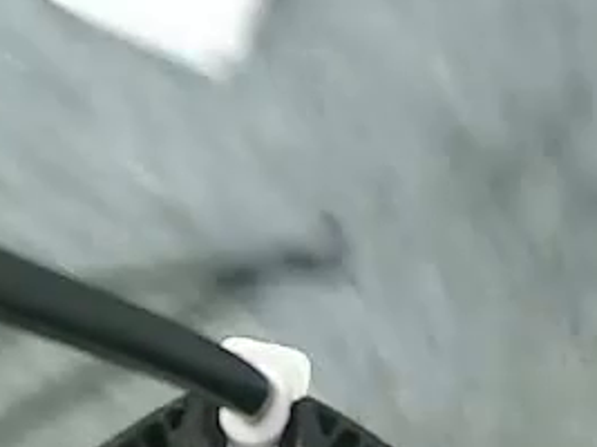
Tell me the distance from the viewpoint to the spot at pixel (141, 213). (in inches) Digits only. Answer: 10.0
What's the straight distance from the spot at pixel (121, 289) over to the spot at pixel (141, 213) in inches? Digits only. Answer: 0.8
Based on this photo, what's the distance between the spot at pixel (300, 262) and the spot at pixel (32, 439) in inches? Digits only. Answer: 3.2
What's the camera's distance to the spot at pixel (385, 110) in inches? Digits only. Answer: 10.3
